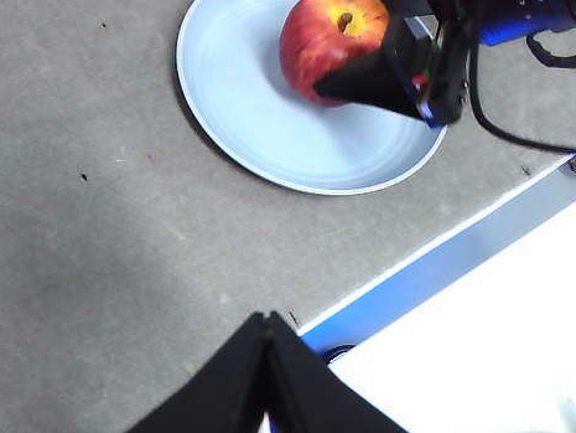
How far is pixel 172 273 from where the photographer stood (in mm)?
338

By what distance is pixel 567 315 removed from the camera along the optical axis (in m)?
0.383

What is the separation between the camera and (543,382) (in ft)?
1.183

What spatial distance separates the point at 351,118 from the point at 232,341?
0.316 m

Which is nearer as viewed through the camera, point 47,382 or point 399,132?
point 47,382

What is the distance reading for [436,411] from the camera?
341 millimetres

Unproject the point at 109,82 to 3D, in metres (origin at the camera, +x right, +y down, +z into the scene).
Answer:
(-0.121, -0.091, 0.379)

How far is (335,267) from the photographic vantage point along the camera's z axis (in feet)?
1.194

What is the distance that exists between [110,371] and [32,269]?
75mm

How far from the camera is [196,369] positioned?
32.0 centimetres

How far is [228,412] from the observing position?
86mm

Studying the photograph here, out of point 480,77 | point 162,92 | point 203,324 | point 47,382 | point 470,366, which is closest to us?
point 47,382

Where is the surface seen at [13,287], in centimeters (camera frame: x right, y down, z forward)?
(-15.6, 4.0, 31.4)

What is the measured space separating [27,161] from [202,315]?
0.145 metres

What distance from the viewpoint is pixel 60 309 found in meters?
0.315

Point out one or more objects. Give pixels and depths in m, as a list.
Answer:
- blue plate (243,80): 0.399 m

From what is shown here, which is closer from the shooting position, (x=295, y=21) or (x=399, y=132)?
(x=295, y=21)

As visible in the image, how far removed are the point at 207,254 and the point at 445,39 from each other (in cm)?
18.6
